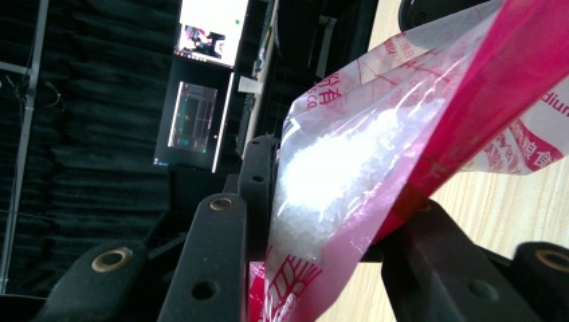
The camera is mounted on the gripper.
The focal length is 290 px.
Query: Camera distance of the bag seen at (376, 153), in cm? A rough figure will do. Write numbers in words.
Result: Seven centimetres
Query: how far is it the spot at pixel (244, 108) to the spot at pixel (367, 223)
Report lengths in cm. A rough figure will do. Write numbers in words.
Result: One hundred fifty-six centimetres
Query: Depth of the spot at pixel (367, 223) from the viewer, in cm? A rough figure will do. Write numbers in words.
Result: Seven centimetres
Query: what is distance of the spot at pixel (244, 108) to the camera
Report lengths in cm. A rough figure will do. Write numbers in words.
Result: One hundred fifty-seven centimetres
